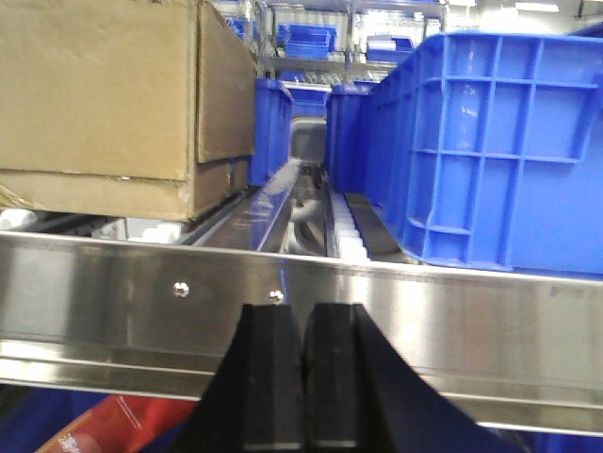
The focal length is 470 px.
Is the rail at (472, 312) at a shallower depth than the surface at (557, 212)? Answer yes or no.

yes

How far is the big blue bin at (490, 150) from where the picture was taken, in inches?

Approximately 12.6 in.

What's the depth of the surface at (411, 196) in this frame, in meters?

0.373 m from the camera.

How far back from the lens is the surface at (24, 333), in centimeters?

Looks like 29.5 cm.

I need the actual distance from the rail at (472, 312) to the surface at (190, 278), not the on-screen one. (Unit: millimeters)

167 mm

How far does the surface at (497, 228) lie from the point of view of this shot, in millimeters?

I'd estimate 332 mm.

